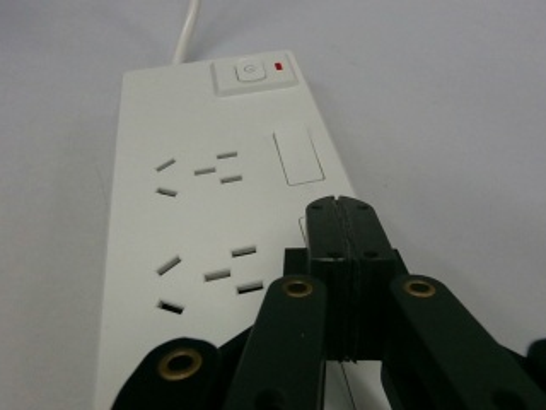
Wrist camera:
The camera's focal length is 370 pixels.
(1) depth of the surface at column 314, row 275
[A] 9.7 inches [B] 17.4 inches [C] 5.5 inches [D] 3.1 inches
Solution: D
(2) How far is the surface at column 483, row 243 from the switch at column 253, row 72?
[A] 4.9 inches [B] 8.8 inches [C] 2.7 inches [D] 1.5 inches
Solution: A
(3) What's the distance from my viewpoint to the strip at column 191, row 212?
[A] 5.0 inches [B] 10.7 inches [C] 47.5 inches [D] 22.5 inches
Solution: A
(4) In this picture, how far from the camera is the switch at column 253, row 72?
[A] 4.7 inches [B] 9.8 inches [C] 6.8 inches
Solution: C
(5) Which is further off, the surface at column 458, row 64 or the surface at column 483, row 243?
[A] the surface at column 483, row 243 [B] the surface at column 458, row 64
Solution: B
